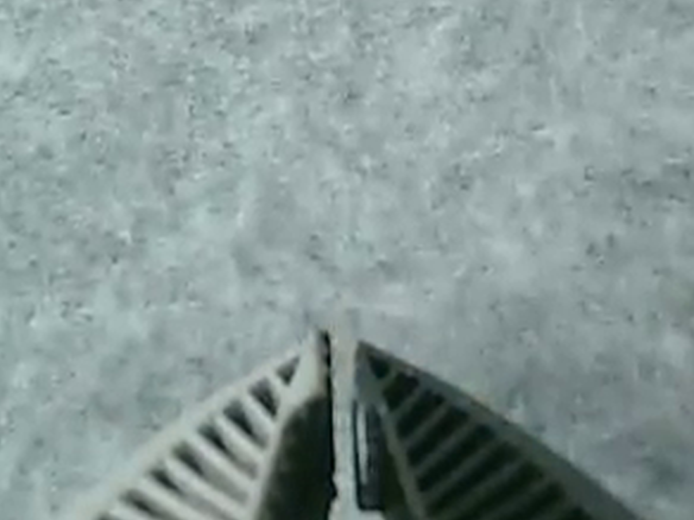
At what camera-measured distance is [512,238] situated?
167mm

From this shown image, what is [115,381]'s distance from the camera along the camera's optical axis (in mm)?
169

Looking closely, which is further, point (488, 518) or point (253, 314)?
point (253, 314)

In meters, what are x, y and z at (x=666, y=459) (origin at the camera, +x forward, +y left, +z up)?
(0.155, -0.047, -0.029)

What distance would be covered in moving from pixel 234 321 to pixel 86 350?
0.075 feet

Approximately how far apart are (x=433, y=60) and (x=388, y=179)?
0.075 feet

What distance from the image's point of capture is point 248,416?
112mm

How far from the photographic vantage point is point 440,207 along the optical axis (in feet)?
0.559

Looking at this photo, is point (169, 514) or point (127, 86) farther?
point (127, 86)

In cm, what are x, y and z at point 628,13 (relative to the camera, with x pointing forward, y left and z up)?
(17.8, -4.8, 4.2)

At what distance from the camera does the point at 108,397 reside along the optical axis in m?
0.168

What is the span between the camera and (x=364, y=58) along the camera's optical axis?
0.181 m

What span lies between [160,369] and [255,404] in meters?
0.059

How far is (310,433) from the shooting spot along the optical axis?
11.6cm

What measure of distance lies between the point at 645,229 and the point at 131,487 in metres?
0.097

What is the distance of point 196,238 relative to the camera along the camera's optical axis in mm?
174

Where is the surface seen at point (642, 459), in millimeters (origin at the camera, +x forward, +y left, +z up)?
(154, -43, -29)

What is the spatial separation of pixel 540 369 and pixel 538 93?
47 millimetres

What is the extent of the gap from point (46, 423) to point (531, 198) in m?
0.082

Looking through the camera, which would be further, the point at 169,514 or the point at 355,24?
the point at 355,24

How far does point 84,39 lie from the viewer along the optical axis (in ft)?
0.621
